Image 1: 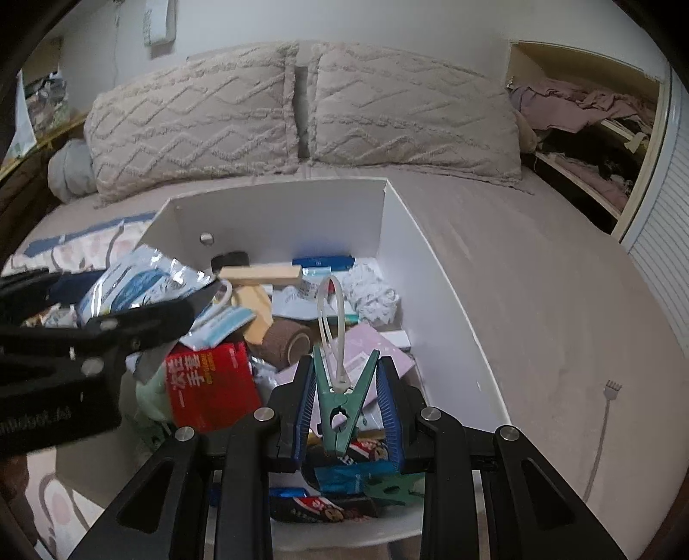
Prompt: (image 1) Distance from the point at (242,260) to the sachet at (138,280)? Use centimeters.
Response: About 19.0 cm.

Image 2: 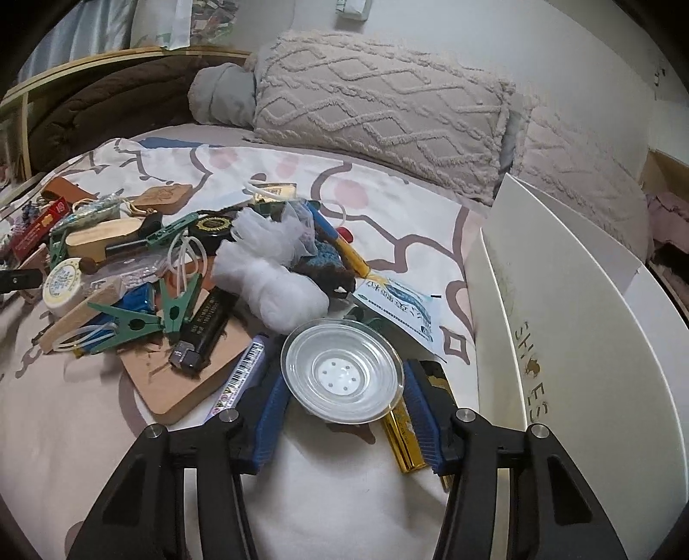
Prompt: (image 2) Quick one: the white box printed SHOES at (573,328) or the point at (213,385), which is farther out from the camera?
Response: The point at (213,385).

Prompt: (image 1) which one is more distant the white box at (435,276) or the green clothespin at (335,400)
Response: The white box.

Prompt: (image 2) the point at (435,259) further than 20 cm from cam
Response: Yes.

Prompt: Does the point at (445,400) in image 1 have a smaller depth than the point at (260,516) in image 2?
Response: No.

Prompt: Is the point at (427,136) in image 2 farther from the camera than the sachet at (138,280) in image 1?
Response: Yes.

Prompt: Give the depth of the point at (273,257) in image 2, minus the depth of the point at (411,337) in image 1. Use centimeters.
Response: -10.5 cm.

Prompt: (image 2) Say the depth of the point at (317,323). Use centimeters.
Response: About 12.5 cm.

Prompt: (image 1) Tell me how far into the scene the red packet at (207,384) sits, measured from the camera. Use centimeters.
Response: About 15.9 cm.

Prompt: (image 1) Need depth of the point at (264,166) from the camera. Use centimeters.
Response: About 60.0 cm.

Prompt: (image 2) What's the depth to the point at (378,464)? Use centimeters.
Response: About 11.4 cm.

